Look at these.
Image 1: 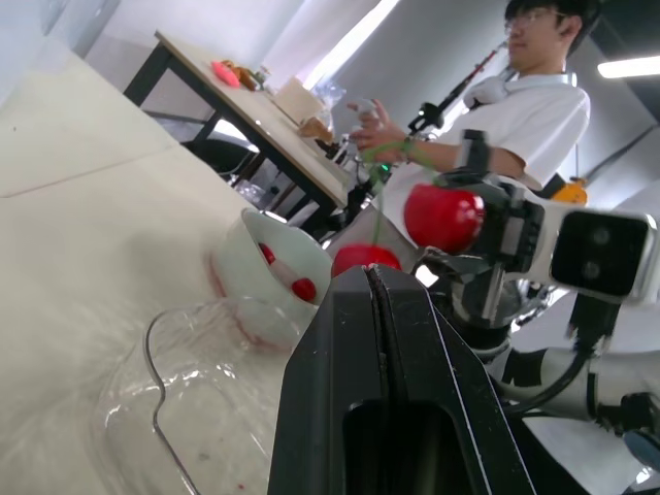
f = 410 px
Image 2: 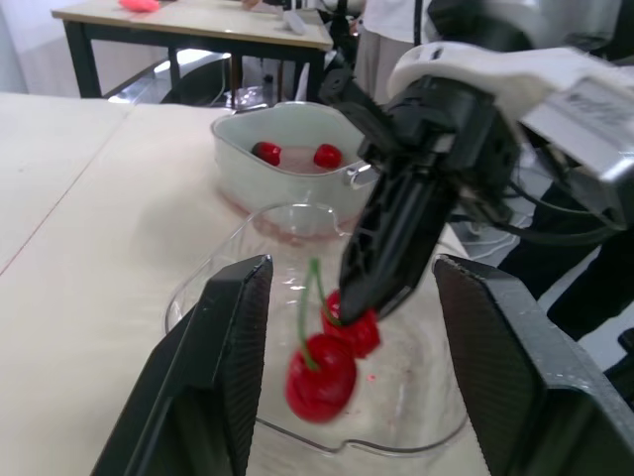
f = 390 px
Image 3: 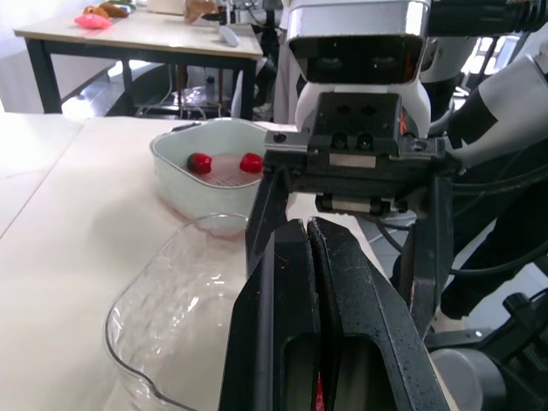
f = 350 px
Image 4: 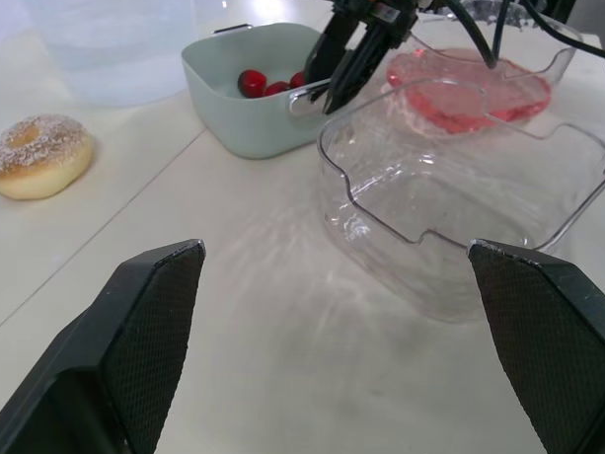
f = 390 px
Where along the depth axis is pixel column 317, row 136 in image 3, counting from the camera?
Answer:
140mm.
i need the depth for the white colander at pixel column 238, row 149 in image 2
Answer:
334mm.
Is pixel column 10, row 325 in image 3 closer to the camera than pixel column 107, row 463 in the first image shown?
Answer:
No.
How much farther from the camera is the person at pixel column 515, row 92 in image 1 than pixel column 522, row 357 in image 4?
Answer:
920mm.
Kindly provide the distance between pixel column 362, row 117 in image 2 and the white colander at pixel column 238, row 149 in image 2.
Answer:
209mm.
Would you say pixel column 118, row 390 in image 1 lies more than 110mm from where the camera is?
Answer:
Yes.
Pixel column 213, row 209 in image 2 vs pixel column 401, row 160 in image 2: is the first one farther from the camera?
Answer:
Yes.
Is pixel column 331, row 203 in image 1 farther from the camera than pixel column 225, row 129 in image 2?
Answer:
Yes.
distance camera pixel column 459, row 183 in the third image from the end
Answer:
152mm.
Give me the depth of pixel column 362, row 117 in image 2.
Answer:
145mm.
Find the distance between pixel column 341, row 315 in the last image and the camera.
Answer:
242mm.
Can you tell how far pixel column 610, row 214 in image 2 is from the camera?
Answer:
125mm.
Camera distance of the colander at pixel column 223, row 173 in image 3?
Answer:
453mm.
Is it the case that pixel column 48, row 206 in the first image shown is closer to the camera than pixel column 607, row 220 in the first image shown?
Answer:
No.
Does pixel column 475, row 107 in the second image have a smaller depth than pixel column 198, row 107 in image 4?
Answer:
Yes.
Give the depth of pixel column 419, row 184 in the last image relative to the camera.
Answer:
327mm.
